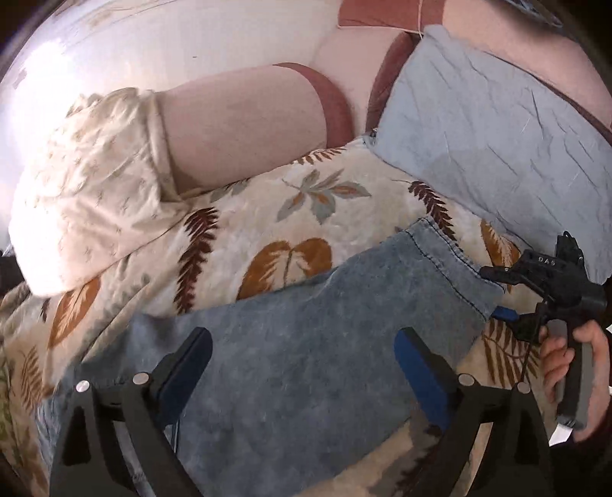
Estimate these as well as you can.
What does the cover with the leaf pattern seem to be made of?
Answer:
It seems to be made of soft woven fabric.
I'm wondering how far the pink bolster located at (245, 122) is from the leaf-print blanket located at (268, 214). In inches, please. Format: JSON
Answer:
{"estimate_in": 8.1}
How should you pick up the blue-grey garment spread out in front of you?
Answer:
Pinch an edge and lift gently.
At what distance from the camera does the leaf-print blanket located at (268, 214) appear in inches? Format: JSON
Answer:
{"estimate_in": 13.9}
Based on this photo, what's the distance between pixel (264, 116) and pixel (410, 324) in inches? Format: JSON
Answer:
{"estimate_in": 17.2}
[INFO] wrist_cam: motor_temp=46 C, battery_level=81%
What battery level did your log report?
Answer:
81%
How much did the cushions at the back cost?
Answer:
I can't tell from the photo.
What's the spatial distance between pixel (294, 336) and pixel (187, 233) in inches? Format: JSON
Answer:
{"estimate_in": 9.3}
